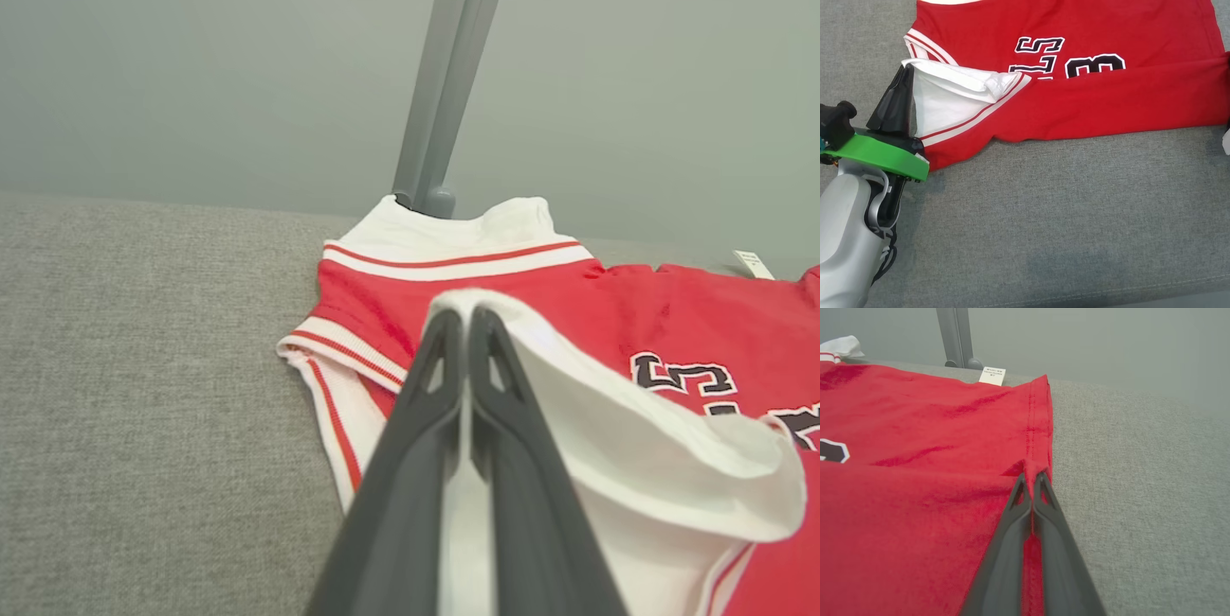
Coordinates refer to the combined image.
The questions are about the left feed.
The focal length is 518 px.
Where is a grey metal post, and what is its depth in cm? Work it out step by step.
Position in the image: (450, 72)
Endpoints: (418, 62), (476, 75)
Size in the image = sqrt((476 - 418)^2 + (75 - 62)^2) = 59 px
Actual size ≈ 6.7 cm
Distance from the camera = focal length * actual size / size in the image = 518 * 6.7 / 59 = 58.8 cm
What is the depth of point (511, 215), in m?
0.319
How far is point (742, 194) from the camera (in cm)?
80.7
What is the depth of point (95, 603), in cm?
12.1
